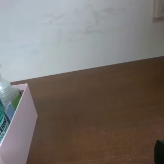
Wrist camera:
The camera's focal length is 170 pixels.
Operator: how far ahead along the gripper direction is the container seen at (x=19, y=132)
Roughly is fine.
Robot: About 6 inches, forward only.
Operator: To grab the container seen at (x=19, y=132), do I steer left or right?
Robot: left
